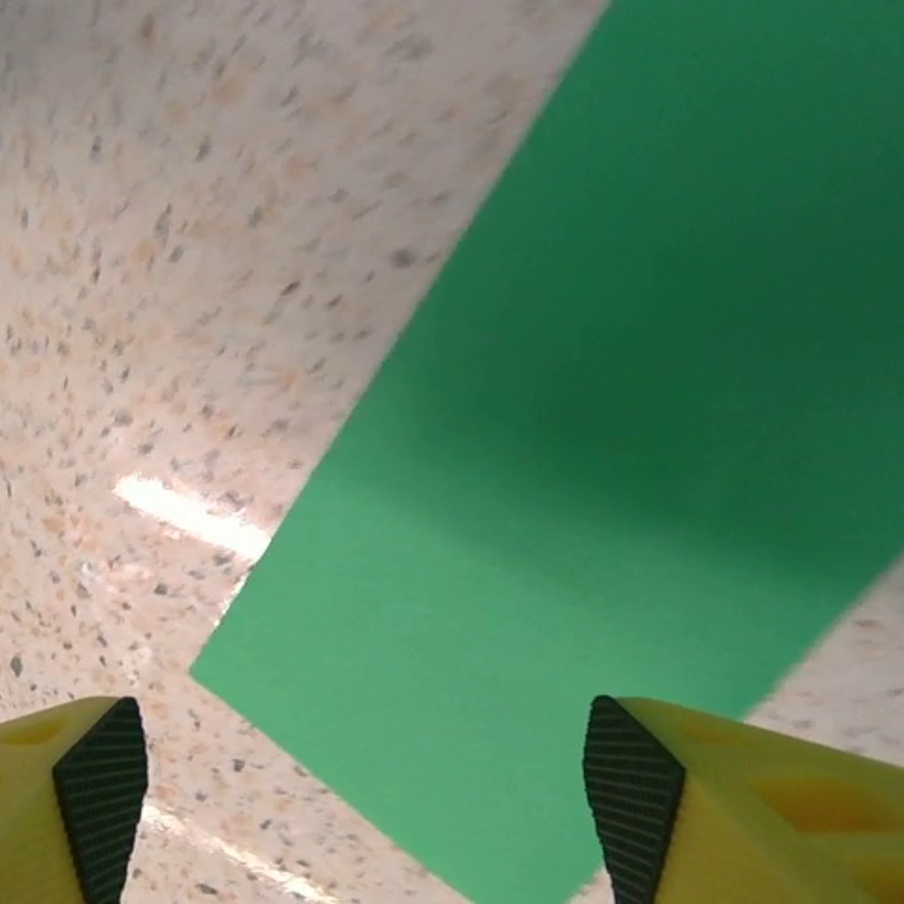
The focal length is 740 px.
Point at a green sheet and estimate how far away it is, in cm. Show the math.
Location: (650, 432)
Edges: (439, 279), (888, 562)
Size in pixels = sqrt((888 - 439)^2 + (562 - 279)^2) = 531 px
Physical size ≈ 9.5 cm
Distance from the camera = focal length * physical size / size in pixels = 740 * 9.5 / 531 = 13.2 cm
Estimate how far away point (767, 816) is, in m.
0.061
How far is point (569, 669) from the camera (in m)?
0.148
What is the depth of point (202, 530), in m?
0.163
